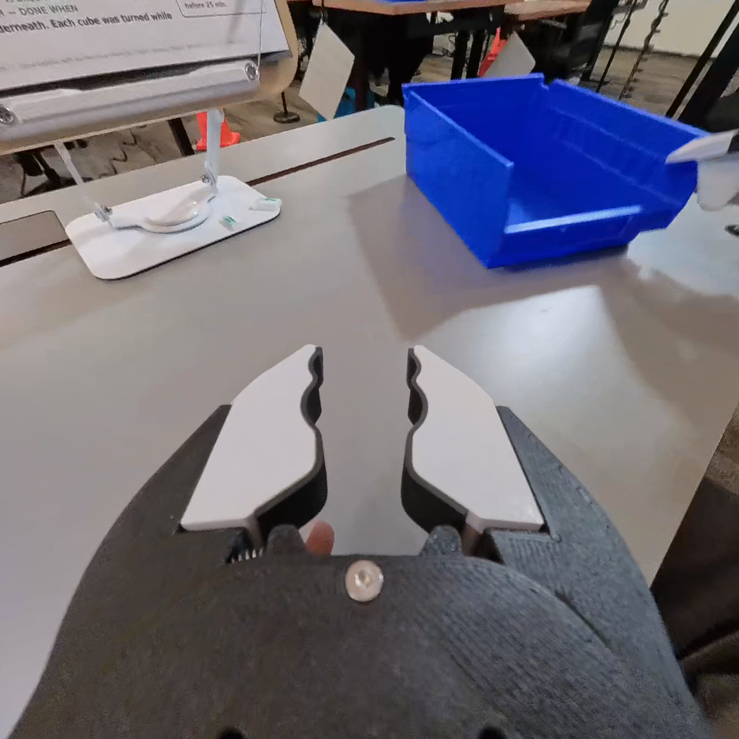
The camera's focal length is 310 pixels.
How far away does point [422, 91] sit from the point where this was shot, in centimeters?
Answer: 40
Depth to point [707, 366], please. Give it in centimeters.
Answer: 25
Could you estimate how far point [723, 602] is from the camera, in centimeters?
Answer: 21
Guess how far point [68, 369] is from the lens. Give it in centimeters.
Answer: 25
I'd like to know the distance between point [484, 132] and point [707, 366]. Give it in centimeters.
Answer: 42
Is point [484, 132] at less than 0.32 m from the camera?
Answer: no
